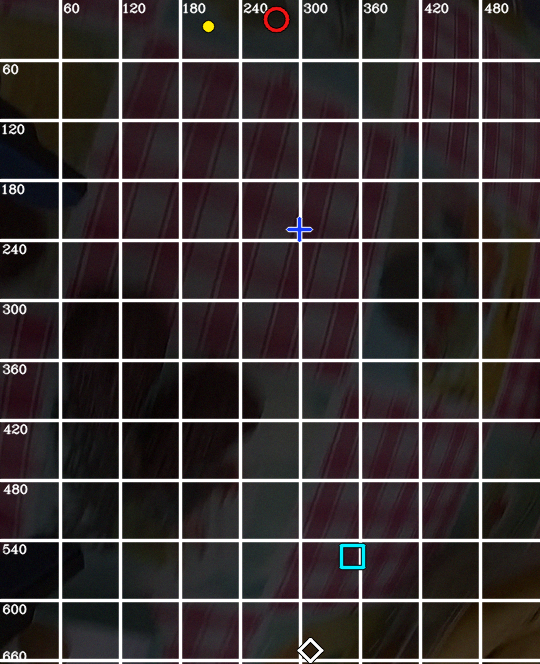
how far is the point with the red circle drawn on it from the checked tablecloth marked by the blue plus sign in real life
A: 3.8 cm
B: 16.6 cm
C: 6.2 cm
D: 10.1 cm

D

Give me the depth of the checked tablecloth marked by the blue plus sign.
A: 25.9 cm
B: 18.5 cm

B

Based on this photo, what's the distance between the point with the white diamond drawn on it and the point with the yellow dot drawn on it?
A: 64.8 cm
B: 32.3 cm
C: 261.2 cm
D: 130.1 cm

B

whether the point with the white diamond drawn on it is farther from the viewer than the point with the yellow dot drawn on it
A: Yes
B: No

A

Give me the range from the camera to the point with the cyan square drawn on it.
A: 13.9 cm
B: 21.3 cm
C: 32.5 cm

B

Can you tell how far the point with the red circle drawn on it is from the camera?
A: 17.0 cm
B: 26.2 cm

A

